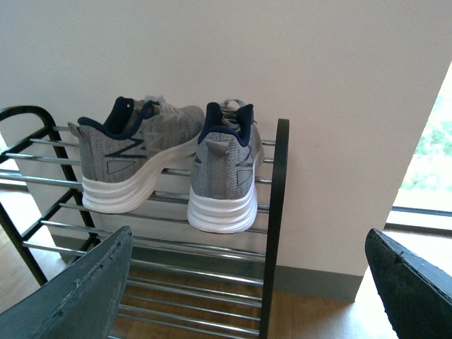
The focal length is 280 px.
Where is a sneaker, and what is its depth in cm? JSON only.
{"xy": [145, 135], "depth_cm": 34.5}
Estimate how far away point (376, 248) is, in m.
0.091
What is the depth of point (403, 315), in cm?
8.0
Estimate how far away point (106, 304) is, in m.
0.081
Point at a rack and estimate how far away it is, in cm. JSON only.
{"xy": [205, 287], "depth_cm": 84.5}
